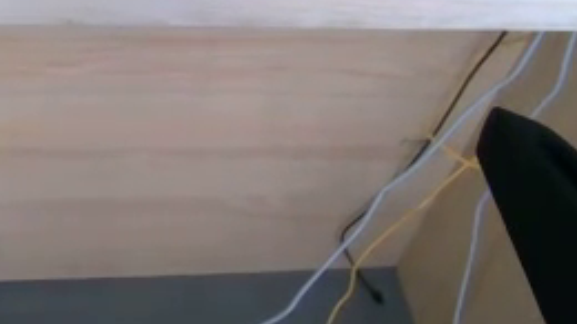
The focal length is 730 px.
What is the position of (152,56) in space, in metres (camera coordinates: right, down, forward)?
(-0.165, -0.124, 0.857)

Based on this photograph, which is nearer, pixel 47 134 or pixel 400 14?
pixel 400 14

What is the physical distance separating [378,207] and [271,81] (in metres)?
0.340

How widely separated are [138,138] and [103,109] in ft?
0.243

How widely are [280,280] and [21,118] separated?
545mm

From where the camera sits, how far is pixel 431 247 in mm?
1214

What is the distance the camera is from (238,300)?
1.202m

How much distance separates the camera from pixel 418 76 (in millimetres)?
985

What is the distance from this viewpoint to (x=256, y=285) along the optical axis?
122.6 centimetres

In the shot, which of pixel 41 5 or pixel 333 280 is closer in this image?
pixel 41 5

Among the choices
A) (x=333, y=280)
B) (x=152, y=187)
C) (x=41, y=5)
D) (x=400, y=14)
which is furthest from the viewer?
(x=333, y=280)

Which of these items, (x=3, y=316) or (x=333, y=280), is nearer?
(x=3, y=316)

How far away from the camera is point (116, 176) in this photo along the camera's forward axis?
100.3 cm

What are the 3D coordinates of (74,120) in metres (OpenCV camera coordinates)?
(-0.276, -0.051, 0.904)

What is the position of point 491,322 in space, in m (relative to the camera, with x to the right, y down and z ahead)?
(0.269, 0.222, 1.076)

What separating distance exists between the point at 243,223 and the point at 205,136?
0.703 feet

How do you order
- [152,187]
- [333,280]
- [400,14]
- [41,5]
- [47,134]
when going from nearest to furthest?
[41,5] < [400,14] < [47,134] < [152,187] < [333,280]

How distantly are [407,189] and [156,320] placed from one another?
43.7 cm

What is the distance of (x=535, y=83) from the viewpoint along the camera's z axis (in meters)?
0.952

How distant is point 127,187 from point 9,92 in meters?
0.249

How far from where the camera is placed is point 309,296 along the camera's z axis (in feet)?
4.062

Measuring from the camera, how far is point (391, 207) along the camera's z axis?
1188mm

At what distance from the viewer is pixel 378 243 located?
1.258 metres
